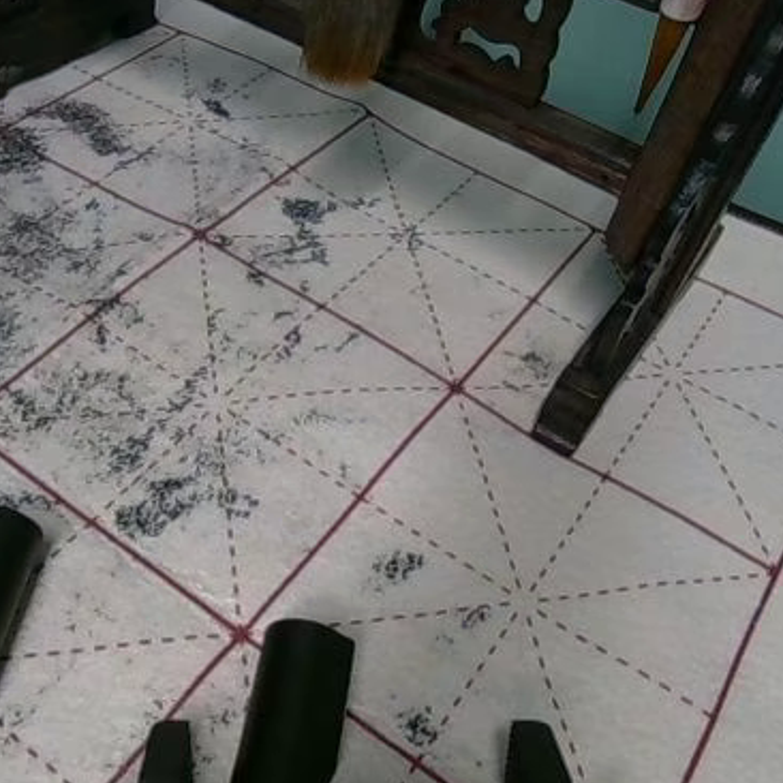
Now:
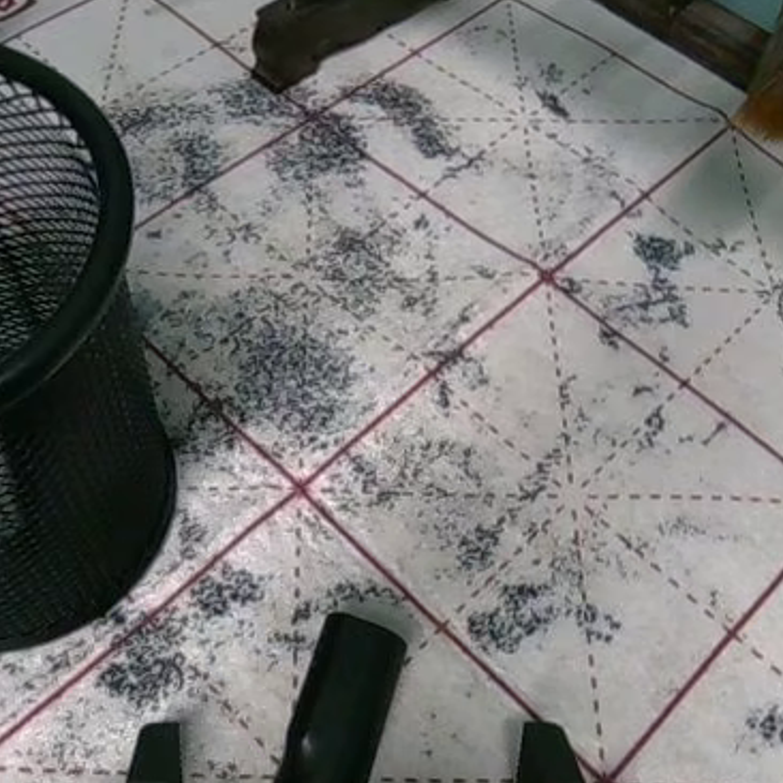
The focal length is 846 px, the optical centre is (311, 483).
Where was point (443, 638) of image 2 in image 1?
[92, 531]
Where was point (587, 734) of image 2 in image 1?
[224, 595]
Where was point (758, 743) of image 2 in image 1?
[382, 583]
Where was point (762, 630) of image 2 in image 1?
[386, 491]
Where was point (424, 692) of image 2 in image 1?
[70, 577]
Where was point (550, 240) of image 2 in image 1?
[205, 207]
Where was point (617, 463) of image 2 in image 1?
[257, 372]
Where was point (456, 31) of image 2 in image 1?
[135, 60]
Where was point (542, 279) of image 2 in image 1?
[196, 237]
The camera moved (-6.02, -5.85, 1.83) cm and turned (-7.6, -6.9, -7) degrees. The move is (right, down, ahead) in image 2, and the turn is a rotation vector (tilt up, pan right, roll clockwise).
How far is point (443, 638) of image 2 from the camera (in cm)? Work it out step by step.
Match in image 1: (92, 531)
Lens distortion: small
Corrected for the turn = (92, 531) rotated by (7.6, 6.9, 7) degrees = (200, 399)
Disparity in x = 200 − 443 = -243 px
Pixels from centre = 200 − 311 = -111 px
Depth = (focal length × move right − pixels from centre × move ahead) ÷ disparity = (846 × (-6.02) − (-111) × 1.83) ÷ (-243) = (-5092.92 − (-203.13)) ÷ (-243) = -4889.79 ÷ (-243) = 20.1 cm
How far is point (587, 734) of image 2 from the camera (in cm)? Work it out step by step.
Match in image 1: (224, 595)
Lens distortion: small
Corrected for the turn = (224, 595) rotated by (7.6, 6.9, 7) degrees = (320, 477)
Disparity in x = 320 − 587 = -267 px
Pixels from centre = 320 − 311 = 9 px
Depth = (focal length × move right − pixels from centre × move ahead) ÷ disparity = (846 × (-6.02) − 9 × 1.83) ÷ (-267) = (-5092.92 − 16.47) ÷ (-267) = -5109.39 ÷ (-267) = 19.1 cm
